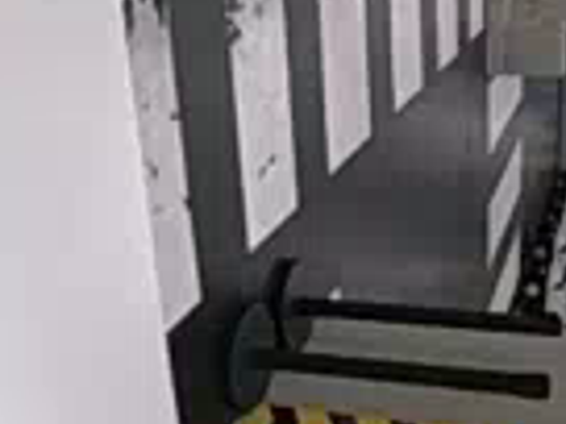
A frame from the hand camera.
What's the camera's distance to the surface at x=555, y=22? I need it in meters.
Answer: 6.49 metres
What's the camera's distance to the surface at x=322, y=276? I need it in meters.
Answer: 3.31 metres
What's the camera's distance to the surface at x=264, y=305? I need it in meters.
Answer: 2.68 metres
What's the camera's distance to the surface at x=181, y=326? I need it in meters.
Answer: 2.32 metres
What's the camera's distance to the surface at x=60, y=139? I need it in meters.
Answer: 0.54 metres
What's the camera's distance to the surface at x=530, y=180? I need it in meters.
Answer: 9.47 metres
What's the range from the camera to the surface at x=480, y=342? I need it in meters.
Answer: 3.15 metres
